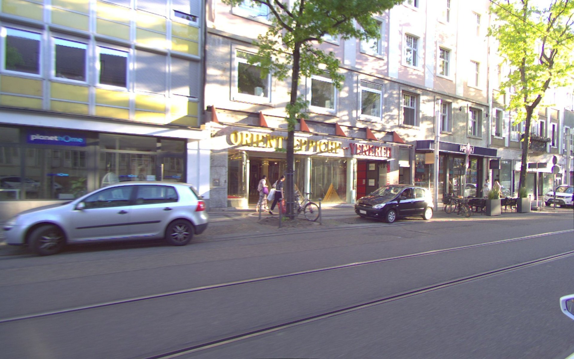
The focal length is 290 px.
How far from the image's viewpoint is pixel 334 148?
16.6 meters

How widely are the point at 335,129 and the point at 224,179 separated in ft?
22.6

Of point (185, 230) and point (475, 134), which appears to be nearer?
point (185, 230)

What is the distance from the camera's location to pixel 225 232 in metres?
8.61

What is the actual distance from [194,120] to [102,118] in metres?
3.37

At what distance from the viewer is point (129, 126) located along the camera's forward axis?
1127 centimetres

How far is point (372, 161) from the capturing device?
770 inches

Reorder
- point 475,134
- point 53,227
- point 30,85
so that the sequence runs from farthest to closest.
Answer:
point 475,134 → point 30,85 → point 53,227

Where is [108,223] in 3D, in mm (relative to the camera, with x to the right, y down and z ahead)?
(-3910, 866, 6374)

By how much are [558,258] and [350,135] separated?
34.0ft

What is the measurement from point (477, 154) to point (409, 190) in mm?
15683

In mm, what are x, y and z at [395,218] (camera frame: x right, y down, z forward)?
(4550, 1498, 12527)

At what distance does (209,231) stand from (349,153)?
10738 millimetres

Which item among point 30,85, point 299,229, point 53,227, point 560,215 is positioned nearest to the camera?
point 53,227

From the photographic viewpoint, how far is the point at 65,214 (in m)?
6.09

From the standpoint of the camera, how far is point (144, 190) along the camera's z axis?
6.88 metres

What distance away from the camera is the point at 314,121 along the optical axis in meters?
15.9

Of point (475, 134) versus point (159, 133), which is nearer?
point (159, 133)

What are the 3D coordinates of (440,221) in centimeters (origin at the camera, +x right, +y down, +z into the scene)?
(599, 152, 1166)

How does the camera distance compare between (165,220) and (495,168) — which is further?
(495,168)

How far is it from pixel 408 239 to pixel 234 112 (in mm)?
9422

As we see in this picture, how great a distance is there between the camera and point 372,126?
711 inches

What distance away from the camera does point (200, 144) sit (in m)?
12.9
